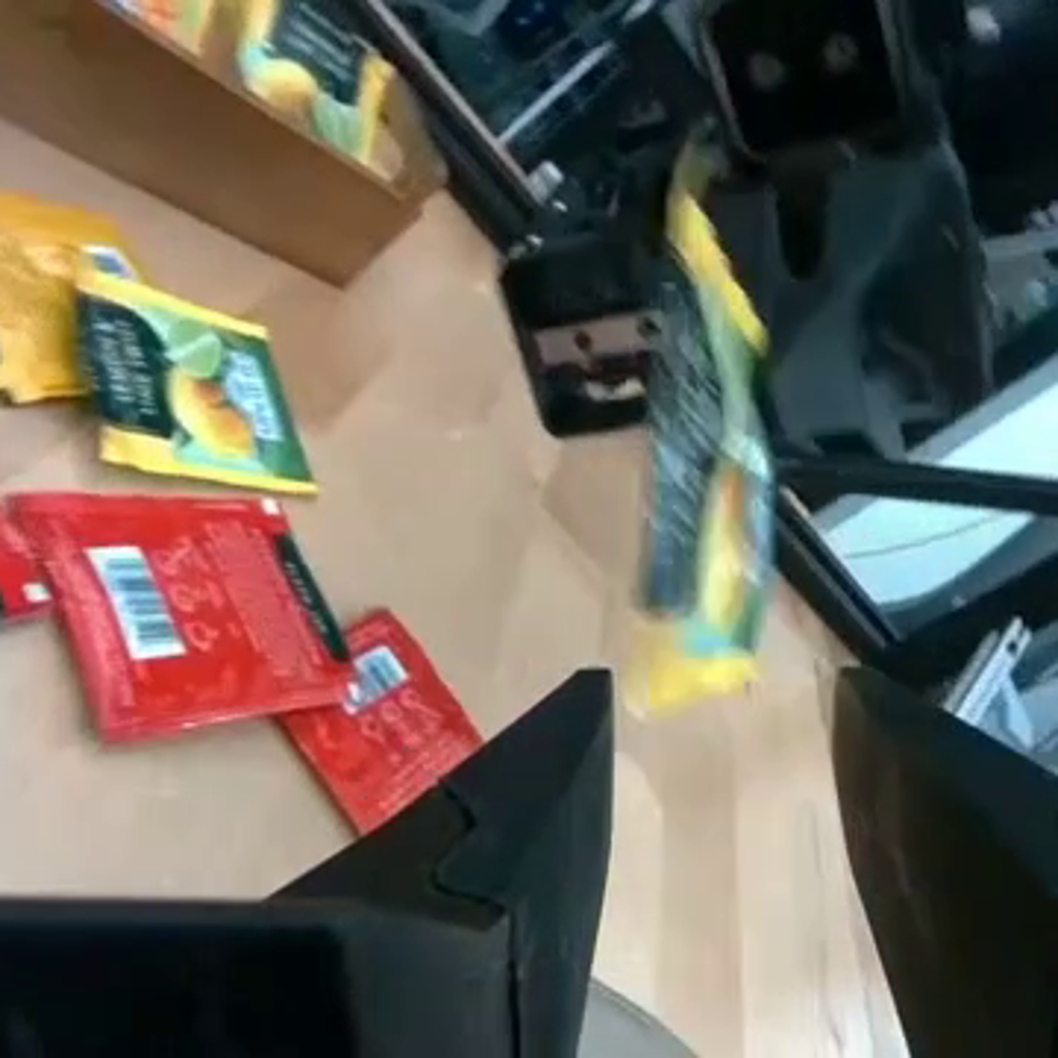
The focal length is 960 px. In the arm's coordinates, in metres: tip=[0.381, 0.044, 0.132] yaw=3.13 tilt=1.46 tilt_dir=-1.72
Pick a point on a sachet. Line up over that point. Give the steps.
Sachet: pixel (697, 442)
Spot straight below the gripper: below the picture
Offset right in the picture ≈ -0.005 m
Offset up in the picture ≈ 0.055 m
Picture right, in the arm's axes = (cos(yaw), sin(yaw)) = (cos(3.13), sin(3.13)) = (-1.000, 0.012)
Picture up, in the arm's axes = (-sin(yaw), cos(yaw)) = (-0.012, -1.000)
Move = offset right × picture right + offset up × picture up = -0.005 × (-1.000, 0.012) + 0.055 × (-0.012, -1.000) = (0.004, -0.055) m
New position = tip + move = (0.381, 0.044) + (0.004, -0.055) = (0.385, -0.011) m
Length of the move = √(0.004² + (-0.055)²) = 0.055 m
Lined up to begin with (within 0.02 m)? 0.055 ≥ 0.02, so no
